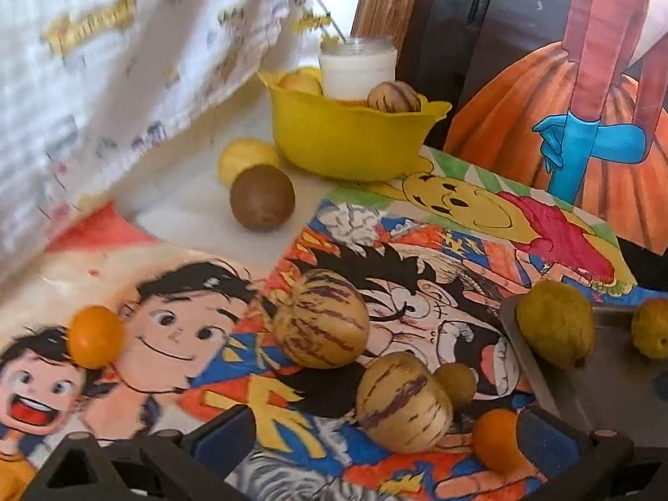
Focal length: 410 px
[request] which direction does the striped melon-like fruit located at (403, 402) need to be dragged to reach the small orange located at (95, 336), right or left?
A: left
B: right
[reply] A
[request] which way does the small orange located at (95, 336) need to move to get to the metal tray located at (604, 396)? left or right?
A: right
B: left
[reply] A
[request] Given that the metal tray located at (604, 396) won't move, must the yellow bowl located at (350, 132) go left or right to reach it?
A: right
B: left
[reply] A
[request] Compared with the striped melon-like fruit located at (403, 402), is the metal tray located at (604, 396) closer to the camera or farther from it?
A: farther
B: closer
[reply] A
